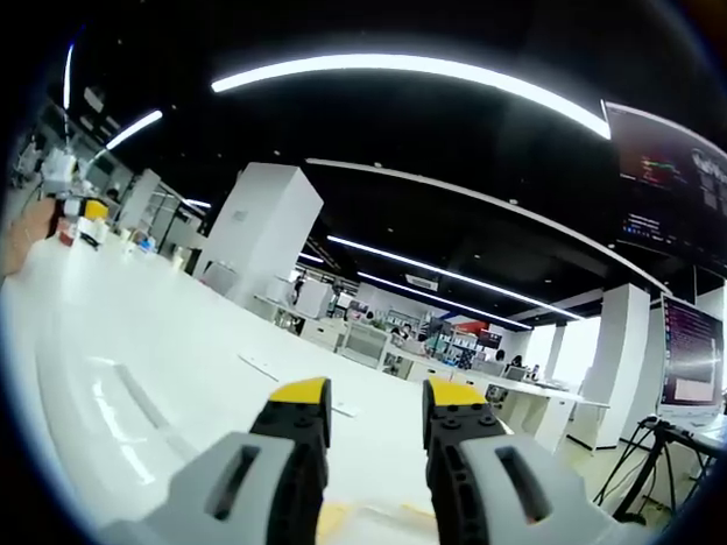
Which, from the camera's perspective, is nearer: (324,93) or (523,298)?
(324,93)

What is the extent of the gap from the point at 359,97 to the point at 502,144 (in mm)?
1493

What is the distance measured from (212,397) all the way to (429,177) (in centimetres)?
294.6

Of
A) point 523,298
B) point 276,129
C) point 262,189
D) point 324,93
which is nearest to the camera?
point 324,93

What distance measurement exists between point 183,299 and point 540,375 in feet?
18.948

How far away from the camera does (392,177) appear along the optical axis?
2.982m

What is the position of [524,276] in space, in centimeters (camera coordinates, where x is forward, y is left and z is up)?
(375.0, -290.4, -7.0)

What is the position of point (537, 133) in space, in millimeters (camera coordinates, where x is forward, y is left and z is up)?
(1535, -1552, 1280)

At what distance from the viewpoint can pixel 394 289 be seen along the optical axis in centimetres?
468.6

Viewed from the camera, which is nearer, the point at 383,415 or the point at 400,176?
the point at 383,415

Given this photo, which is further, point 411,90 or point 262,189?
point 262,189

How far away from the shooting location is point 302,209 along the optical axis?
11.855 ft

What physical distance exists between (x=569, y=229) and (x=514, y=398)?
233.5 centimetres

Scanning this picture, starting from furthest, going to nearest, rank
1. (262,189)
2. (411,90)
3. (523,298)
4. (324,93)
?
(523,298), (262,189), (324,93), (411,90)

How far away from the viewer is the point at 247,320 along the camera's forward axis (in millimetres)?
967

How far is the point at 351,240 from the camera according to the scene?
4947 millimetres

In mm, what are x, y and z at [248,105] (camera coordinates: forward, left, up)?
(2380, 1526, 2158)

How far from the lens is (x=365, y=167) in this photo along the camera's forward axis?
281.7cm

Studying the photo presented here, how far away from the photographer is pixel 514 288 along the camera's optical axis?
14.057 ft

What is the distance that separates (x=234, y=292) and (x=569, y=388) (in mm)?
6055

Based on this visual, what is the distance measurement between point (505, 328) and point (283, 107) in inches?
215.60

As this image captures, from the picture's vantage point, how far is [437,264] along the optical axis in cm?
465.6

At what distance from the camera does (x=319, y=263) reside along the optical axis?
489.2 cm
